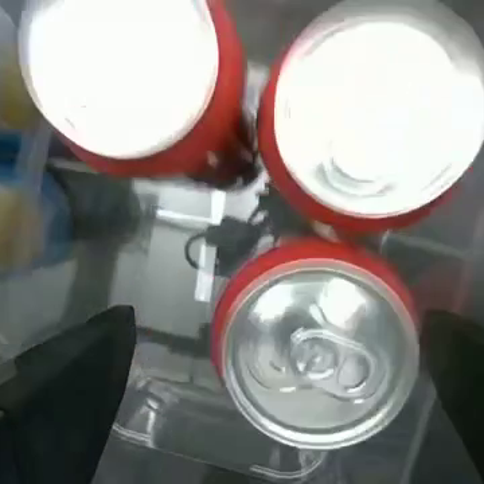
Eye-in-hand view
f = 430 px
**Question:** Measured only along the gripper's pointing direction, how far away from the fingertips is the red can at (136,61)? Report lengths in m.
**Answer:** Looking down the gripper's axis, the fingertips are behind the red can at (136,61) by 0.036 meters.

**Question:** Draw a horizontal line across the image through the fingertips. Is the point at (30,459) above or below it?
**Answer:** The point at (30,459) appears below the fingertips in the image.

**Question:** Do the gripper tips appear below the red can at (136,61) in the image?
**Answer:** Yes.

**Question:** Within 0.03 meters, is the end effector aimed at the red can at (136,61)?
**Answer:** no

